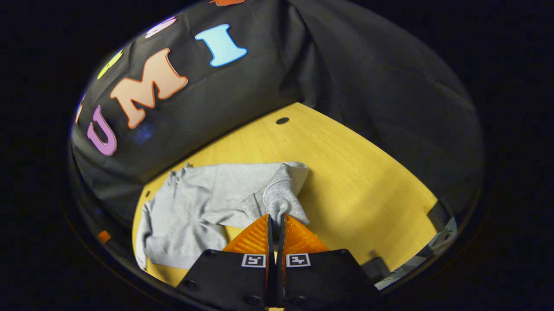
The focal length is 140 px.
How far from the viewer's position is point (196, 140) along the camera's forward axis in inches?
22.62

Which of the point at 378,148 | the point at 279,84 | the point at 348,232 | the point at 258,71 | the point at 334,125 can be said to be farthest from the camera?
the point at 279,84

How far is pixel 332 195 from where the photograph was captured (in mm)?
254

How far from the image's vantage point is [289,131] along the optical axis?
462 millimetres

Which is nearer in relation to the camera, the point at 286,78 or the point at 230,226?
the point at 230,226

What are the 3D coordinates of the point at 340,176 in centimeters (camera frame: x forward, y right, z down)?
(27.7, 13.6, 4.3)

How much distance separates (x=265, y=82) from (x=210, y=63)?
0.269 metres

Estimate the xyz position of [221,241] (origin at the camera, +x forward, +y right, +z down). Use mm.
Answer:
(229, -119, 199)

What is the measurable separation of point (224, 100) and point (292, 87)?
0.321m

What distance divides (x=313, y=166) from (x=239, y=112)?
1.443 feet

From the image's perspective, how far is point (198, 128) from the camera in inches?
21.58

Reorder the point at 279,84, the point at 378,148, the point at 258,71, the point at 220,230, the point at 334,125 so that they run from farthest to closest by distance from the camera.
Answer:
the point at 279,84 > the point at 258,71 > the point at 334,125 > the point at 378,148 > the point at 220,230

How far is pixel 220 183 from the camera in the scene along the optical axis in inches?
14.78

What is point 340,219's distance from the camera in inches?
8.29

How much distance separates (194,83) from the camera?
424 mm

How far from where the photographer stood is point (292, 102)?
630 mm

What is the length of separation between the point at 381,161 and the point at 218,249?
431 millimetres

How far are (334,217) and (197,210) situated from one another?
0.340 metres

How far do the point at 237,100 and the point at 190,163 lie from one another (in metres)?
0.383

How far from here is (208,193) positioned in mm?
358

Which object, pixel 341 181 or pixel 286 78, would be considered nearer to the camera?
pixel 341 181

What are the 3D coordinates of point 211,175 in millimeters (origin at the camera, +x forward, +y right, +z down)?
(411, -214, 60)

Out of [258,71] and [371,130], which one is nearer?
[258,71]
